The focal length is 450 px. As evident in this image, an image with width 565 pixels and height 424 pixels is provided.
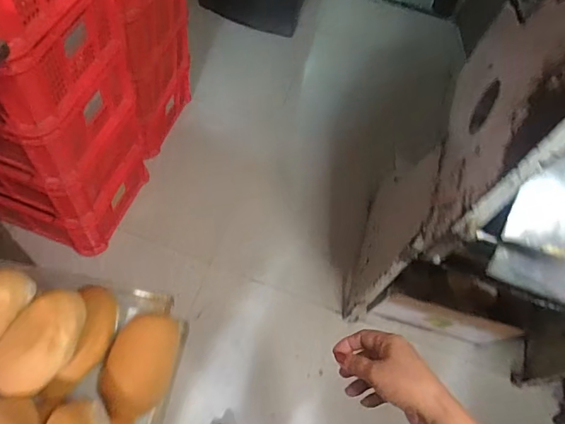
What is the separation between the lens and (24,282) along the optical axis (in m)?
0.601

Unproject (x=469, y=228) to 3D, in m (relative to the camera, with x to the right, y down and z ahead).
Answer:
(0.253, 0.022, 0.623)

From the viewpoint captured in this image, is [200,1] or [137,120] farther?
[200,1]

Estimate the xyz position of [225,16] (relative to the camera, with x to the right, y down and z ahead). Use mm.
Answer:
(-221, -749, 1707)

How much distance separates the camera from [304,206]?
1.420m

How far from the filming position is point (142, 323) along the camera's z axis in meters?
0.652

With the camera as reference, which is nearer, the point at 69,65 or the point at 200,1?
the point at 69,65

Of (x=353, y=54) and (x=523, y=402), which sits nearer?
(x=523, y=402)

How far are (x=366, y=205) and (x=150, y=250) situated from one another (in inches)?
28.06

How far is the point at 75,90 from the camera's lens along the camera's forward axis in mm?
889

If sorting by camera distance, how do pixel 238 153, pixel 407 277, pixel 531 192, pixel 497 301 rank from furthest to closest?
pixel 238 153 > pixel 407 277 > pixel 497 301 > pixel 531 192

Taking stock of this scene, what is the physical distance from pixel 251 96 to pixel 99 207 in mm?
804

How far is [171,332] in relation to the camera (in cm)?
66.2

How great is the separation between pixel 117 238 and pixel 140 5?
64.1 cm

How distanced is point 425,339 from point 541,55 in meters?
0.899

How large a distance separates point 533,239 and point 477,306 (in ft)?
2.238

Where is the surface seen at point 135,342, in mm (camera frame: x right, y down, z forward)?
(-210, 186, 625)

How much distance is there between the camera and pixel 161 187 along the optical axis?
142.9cm

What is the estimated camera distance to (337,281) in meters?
1.341

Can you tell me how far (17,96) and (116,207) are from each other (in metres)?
0.552

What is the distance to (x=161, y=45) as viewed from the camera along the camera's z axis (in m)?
1.213

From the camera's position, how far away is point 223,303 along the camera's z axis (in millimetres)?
1253

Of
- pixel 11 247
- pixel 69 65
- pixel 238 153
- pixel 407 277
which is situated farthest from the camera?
pixel 238 153
